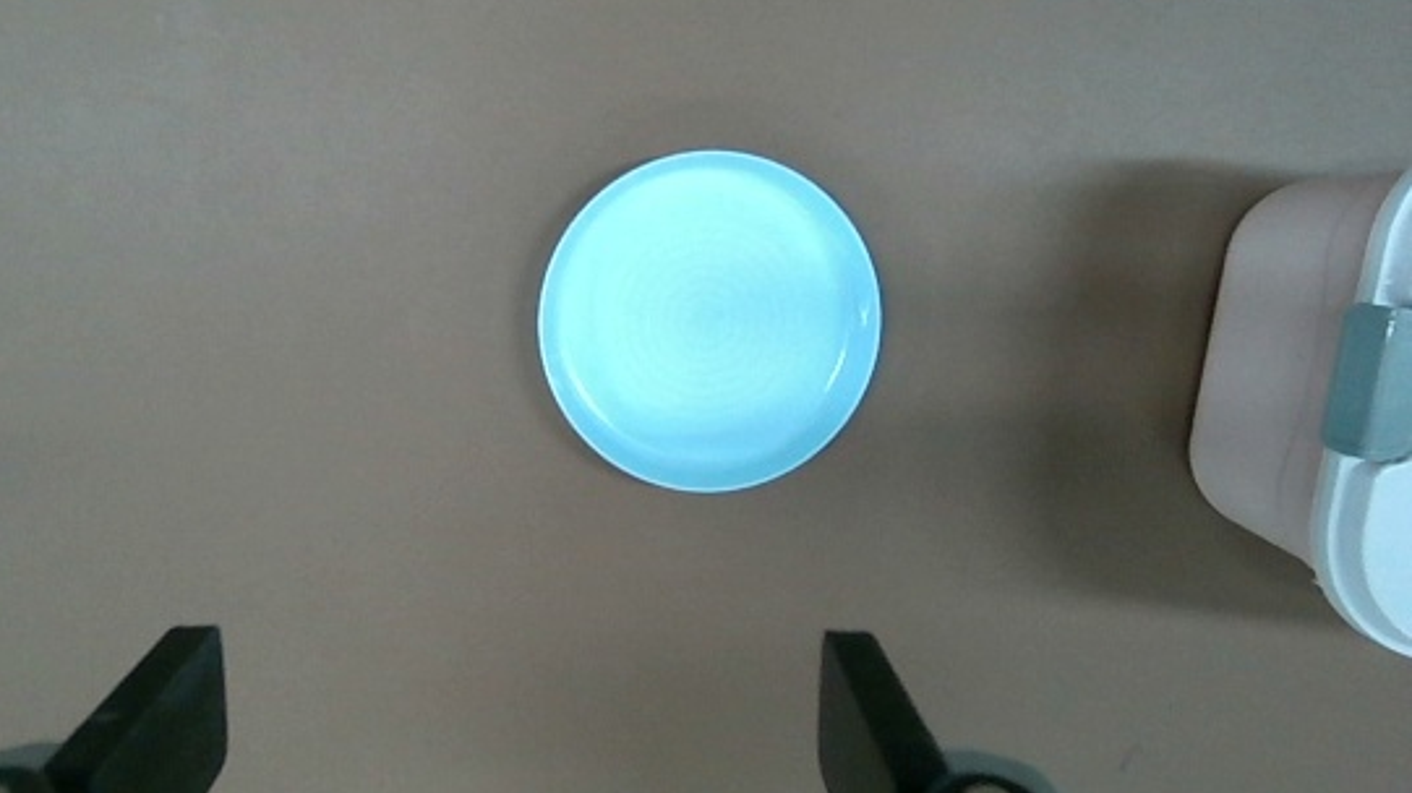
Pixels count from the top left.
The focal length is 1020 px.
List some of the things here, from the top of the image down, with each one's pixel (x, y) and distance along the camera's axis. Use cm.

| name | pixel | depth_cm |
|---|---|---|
| light blue plate | [708, 322] | 56.3 |
| white plastic food container | [1303, 429] | 46.8 |

